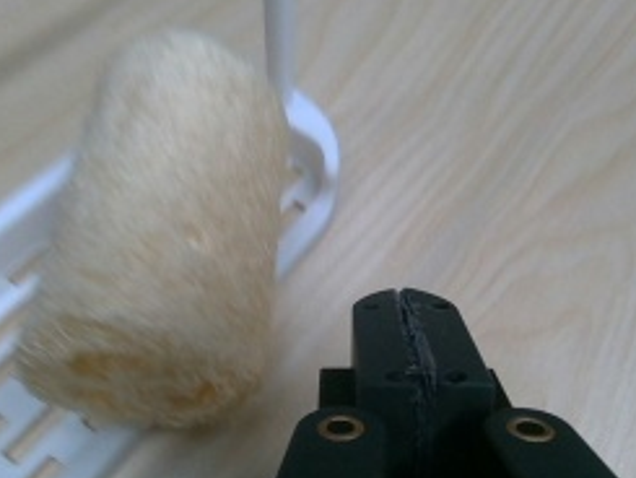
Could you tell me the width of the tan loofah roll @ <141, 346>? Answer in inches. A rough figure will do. roughly 2 inches
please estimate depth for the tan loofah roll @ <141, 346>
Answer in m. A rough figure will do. It's about 0.11 meters away.
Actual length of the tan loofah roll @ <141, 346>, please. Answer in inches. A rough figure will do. It's about 3 inches long.
